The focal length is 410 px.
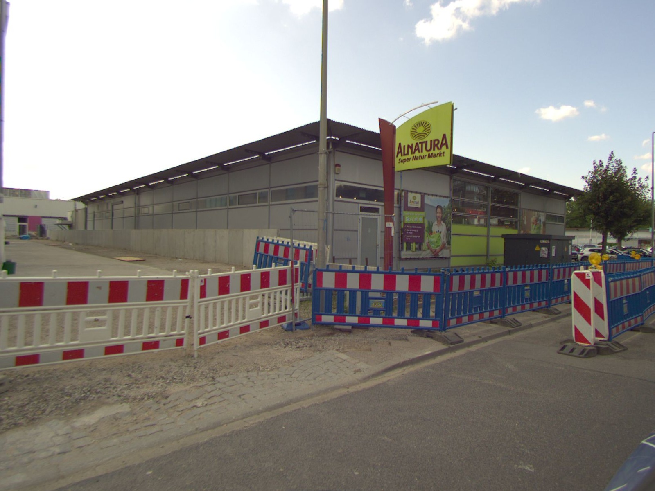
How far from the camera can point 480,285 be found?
7.32 m

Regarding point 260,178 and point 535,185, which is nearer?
point 260,178

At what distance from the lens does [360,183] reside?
15164mm

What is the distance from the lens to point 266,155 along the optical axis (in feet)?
55.3

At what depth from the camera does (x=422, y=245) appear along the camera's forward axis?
17.5 m

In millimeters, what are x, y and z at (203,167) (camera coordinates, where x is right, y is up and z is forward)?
(-6549, 3931, 21402)

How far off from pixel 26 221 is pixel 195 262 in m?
57.9

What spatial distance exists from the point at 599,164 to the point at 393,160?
1880 centimetres

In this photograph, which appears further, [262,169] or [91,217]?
[91,217]

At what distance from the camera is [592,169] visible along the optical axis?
25932 millimetres

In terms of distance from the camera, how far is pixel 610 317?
20.8ft

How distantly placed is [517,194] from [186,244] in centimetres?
1887

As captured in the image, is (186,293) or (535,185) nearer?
(186,293)

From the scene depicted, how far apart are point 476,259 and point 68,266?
58.1 feet

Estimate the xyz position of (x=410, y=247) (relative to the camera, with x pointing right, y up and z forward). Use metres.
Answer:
(3.49, -0.08, 17.09)

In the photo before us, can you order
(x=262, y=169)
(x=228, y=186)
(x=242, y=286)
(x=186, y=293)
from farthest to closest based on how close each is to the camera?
(x=228, y=186) > (x=262, y=169) > (x=242, y=286) > (x=186, y=293)

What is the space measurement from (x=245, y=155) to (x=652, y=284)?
14.6 m

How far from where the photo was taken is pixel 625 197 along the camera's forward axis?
2427 cm

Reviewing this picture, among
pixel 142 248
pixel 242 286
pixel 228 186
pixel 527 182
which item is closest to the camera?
pixel 242 286

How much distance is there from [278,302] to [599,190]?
24125 millimetres

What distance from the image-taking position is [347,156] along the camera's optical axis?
48.0 feet

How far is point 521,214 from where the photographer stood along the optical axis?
24.2 meters

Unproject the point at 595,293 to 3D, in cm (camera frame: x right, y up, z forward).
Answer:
(383, -67, 582)
